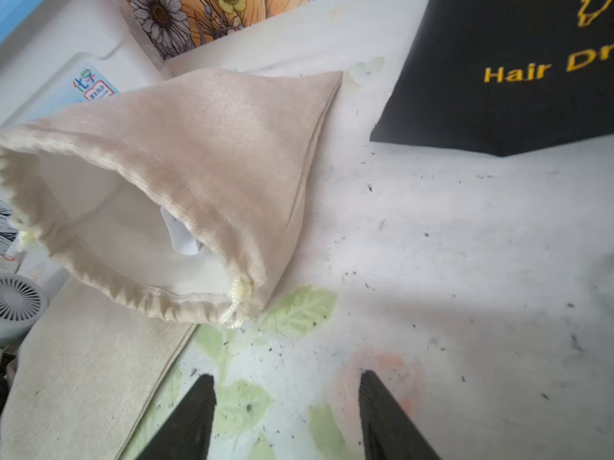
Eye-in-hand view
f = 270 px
Query: If arms enter from the left and right edges of the photo and the nearer arm always does the grasp, should the right arm take the black pouch at column 537, row 66?
Result: yes
Query: If the gripper moved right, as seen from its wrist camera, would that carry it toward the white plastic hair dryer at column 1, row 307?
Result: no
Query: Pulled directly away from the camera, would the white plastic hair dryer at column 1, row 307 lead the way ahead of the black pouch at column 537, row 66?
Result: yes
Query: If depth keying removed only the more distant of the white plastic hair dryer at column 1, row 307 and the black pouch at column 537, row 66, would the black pouch at column 537, row 66 disappear from the picture?
Result: no
Query: Starting at the white plastic hair dryer at column 1, row 307 and applying the offset to the black pouch at column 537, row 66 twice, on which side of the black pouch at column 537, row 66 do you land, left or right?
Result: right
